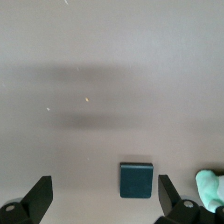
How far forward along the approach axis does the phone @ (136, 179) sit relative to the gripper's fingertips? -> Approx. 21.9 cm.
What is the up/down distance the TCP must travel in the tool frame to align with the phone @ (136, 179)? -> Down 11.3 cm.
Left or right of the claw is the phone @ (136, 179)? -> Right.
